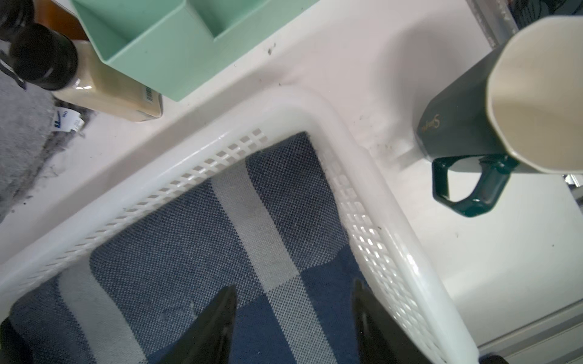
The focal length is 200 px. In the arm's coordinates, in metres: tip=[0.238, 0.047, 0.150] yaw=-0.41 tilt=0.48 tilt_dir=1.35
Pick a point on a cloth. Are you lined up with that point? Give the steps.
Cloth: pixel (252, 231)
Going straight down, the gripper lands at: (300, 250)
Error right in the picture ≈ -0.038 m
Error up in the picture ≈ 0.013 m
Picture right, in the arm's axes = (cos(yaw), sin(yaw)) = (cos(-0.41), sin(-0.41)) = (0.917, -0.399)
Picture up, in the arm's axes = (-sin(yaw), cos(yaw)) = (0.399, 0.917)
Move = error right * picture right + error up * picture up = -0.038 * (0.917, -0.399) + 0.013 * (0.399, 0.917) = (-0.030, 0.027) m
Target = tip + move = (0.238, 0.047) + (-0.030, 0.027) = (0.208, 0.074) m
Distance to move = sqrt((-0.030)^2 + 0.027^2) = 0.040 m
Lined up (within 0.02 m)? 0.040 >= 0.02, so no
